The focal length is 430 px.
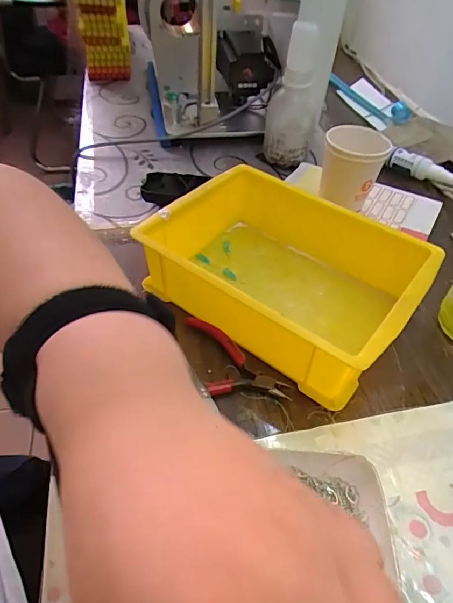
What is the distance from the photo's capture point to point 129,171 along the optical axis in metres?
0.62

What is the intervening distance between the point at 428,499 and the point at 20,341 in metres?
0.30

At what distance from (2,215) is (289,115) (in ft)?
1.44

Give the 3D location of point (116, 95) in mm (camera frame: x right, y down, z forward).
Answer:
(-210, -393, 816)

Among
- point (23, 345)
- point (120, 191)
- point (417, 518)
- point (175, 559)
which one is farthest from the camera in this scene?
point (120, 191)

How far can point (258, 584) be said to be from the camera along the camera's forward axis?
10.0 centimetres

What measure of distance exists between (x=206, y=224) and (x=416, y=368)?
10.22 inches

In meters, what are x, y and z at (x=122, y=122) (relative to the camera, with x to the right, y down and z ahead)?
(-0.178, -0.307, 0.731)

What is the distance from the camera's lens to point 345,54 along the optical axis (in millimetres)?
1096

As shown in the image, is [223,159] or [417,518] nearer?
[417,518]

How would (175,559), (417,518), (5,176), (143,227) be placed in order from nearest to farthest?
(175,559)
(5,176)
(417,518)
(143,227)

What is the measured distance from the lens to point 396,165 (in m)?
0.64

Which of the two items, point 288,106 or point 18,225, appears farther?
point 288,106

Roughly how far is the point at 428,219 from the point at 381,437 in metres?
0.32

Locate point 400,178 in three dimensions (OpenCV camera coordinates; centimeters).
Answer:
(26.2, -18.5, 64.5)

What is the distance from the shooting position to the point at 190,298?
408 millimetres

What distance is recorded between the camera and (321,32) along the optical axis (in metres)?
0.52

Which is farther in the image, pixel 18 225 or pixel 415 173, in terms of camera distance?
pixel 415 173

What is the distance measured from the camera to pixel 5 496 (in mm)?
374

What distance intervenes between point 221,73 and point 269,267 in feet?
1.50

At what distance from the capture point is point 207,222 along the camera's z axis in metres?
0.48

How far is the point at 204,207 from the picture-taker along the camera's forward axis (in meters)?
0.46

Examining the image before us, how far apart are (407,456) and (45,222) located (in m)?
0.31
